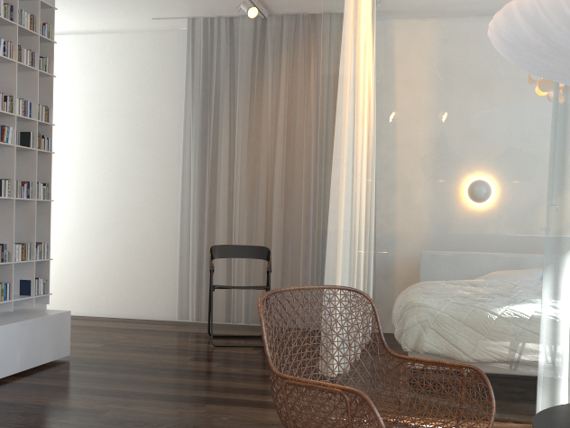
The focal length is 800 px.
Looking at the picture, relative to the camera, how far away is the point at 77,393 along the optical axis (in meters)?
4.32

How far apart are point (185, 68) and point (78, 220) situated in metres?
1.87

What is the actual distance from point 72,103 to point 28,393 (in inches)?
163

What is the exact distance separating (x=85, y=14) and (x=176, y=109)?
1.18 meters

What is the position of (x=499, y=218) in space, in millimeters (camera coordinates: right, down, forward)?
(1006, 25, 3787)

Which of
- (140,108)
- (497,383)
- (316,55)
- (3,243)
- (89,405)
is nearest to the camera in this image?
(497,383)

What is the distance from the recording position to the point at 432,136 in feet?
12.6

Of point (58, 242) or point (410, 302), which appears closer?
point (410, 302)

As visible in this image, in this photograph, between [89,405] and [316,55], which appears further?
[316,55]

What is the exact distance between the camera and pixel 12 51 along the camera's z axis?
4.90 meters

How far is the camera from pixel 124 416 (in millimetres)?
3837

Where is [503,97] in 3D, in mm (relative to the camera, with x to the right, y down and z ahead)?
(1023, -542, 3792)

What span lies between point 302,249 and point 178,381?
8.05 feet

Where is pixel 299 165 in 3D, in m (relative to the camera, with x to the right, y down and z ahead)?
(0.13, -0.42, 7.01)

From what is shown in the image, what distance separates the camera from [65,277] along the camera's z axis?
7.80 meters

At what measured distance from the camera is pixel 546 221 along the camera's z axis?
12.3ft

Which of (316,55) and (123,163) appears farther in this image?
(123,163)

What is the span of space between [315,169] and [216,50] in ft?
4.54

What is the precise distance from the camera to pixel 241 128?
7074 millimetres

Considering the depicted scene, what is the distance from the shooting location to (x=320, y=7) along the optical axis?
269 inches

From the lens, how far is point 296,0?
6616mm

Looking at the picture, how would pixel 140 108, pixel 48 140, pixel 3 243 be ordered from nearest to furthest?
pixel 3 243, pixel 48 140, pixel 140 108

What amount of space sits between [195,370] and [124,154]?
3.19 metres
